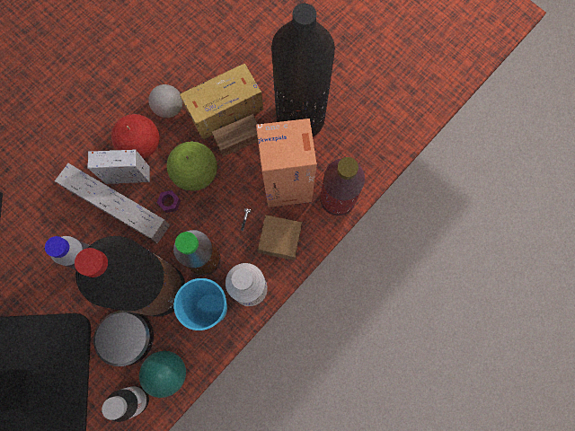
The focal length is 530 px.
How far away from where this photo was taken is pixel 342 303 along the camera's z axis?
1674 millimetres

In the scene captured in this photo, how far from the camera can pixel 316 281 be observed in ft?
5.549

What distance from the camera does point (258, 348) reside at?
5.398 feet

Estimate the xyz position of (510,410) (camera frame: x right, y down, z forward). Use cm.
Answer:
(68.8, 60.2, 159.3)

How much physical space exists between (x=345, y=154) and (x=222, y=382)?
965 millimetres

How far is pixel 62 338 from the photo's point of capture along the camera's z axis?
0.864 meters

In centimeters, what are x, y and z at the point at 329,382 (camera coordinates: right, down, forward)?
(12.9, 51.0, 162.0)

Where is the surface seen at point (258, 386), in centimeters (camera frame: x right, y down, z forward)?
(-8.7, 51.9, 162.0)

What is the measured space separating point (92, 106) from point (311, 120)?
0.396 metres

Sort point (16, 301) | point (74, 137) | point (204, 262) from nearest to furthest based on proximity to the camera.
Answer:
point (204, 262) → point (16, 301) → point (74, 137)

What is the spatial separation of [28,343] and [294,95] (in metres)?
0.567

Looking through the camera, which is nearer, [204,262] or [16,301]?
[204,262]

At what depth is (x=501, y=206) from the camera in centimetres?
174.3

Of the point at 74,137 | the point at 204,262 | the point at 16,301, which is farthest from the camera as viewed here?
the point at 74,137

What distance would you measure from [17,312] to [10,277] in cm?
6.1

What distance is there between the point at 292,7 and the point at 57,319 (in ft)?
2.259

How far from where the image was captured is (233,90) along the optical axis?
89.4 centimetres

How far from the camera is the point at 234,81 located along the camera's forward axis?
2.947 feet

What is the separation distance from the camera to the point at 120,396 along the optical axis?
768 mm

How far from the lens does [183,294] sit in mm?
803

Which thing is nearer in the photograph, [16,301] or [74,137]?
[16,301]

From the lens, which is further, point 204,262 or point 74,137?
point 74,137

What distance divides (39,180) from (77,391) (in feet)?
1.179
